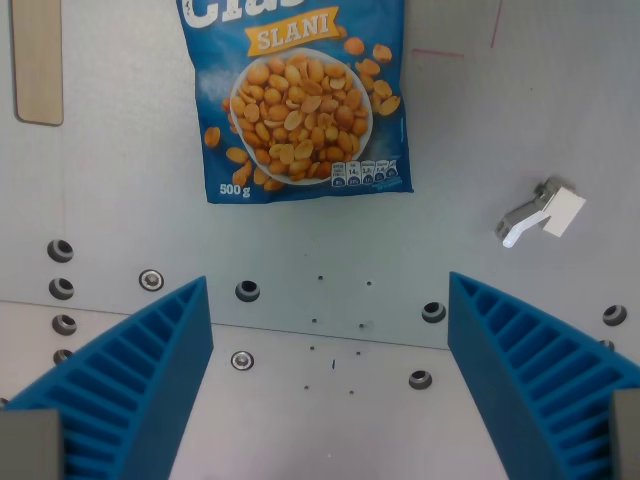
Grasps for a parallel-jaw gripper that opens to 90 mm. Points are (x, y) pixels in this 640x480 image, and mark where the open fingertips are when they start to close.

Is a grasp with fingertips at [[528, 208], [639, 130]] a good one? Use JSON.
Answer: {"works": false, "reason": "finger_hits_object"}

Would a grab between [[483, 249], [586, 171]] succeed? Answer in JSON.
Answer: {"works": true}

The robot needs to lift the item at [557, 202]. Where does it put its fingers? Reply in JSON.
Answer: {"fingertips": [[516, 192], [560, 242]]}

